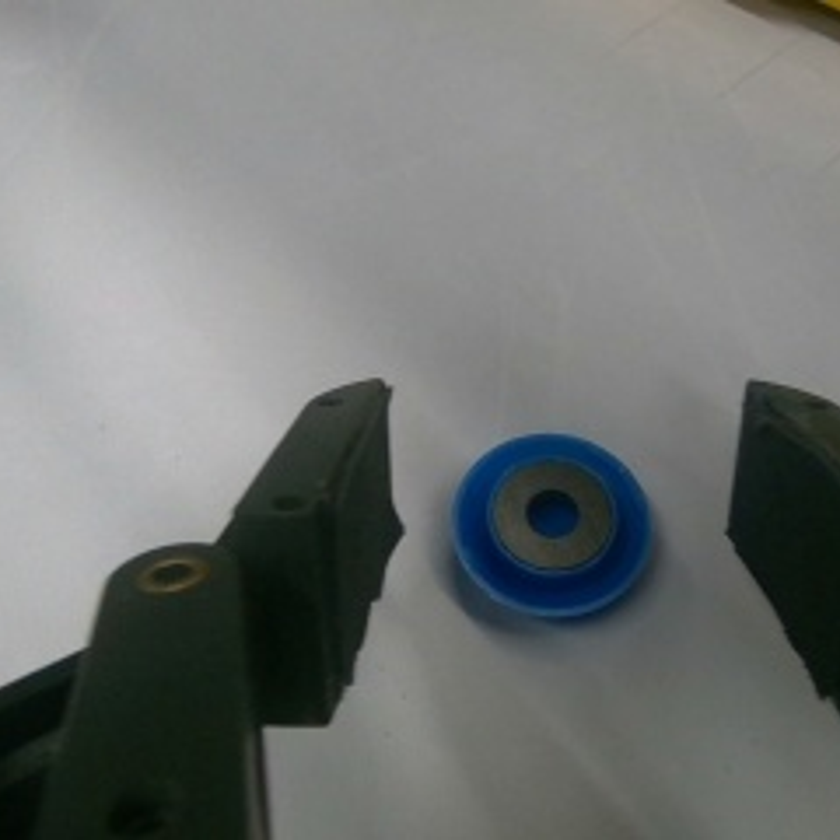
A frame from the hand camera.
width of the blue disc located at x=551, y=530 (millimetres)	29
